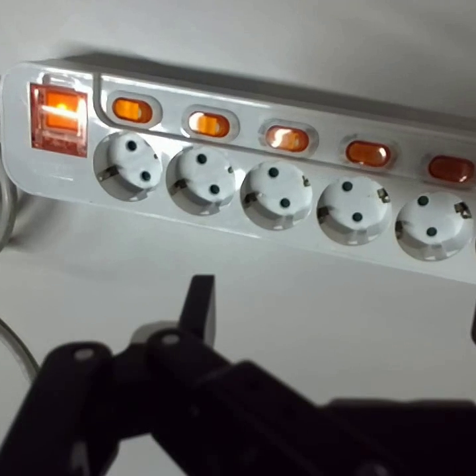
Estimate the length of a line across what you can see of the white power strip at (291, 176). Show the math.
Actual size ≈ 7.6 cm
Edge pixels: (279, 241), (305, 104)
Size in the image = √((305 - 279)² + (241 - 104)²) = 139 px
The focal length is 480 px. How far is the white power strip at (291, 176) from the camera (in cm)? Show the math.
Distance from the camera = focal length × actual size / size in the image = 480 × 7.6 / 139 = 26.2 cm
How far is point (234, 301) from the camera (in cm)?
34.1
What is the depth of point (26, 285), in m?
0.361
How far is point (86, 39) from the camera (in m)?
0.287
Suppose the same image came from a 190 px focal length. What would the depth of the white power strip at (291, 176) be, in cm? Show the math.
Distance from the camera = focal length × actual size / size in the image = 190 × 7.6 / 139 = 10.4 cm
